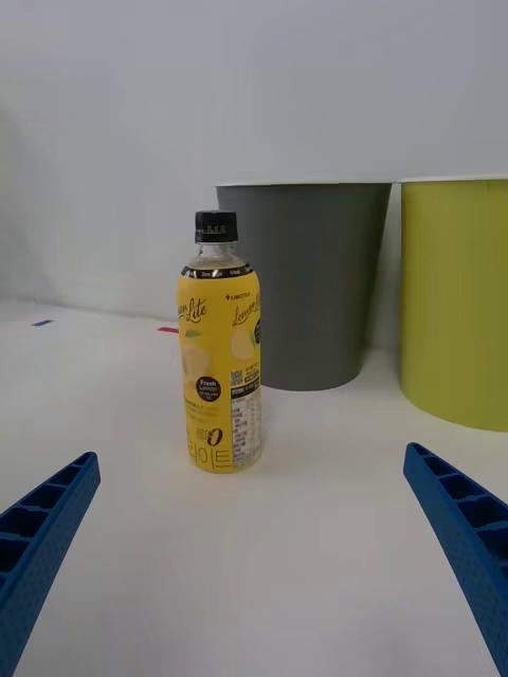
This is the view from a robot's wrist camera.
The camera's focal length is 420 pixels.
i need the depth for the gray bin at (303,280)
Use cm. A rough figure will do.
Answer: The estimated depth of the gray bin at (303,280) from the camera is 42 centimetres.
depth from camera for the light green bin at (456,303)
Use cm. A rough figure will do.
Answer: The camera is separated from the light green bin at (456,303) by 37 centimetres.
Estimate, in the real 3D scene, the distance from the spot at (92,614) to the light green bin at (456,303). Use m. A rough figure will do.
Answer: Measured point to point, the spot at (92,614) and the light green bin at (456,303) are 0.36 metres apart.
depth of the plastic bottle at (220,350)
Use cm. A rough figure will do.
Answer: The range from the camera to the plastic bottle at (220,350) is 30 centimetres.
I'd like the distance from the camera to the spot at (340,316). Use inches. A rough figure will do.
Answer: Relative to the camera, the spot at (340,316) sits at a depth of 18 inches.
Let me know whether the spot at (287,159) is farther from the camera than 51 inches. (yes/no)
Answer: No.
